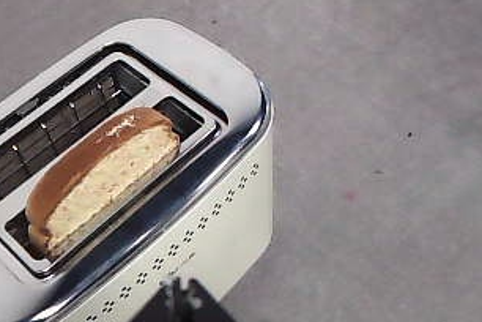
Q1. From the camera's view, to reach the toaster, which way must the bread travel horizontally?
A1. left

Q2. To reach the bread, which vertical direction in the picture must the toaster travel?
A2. up

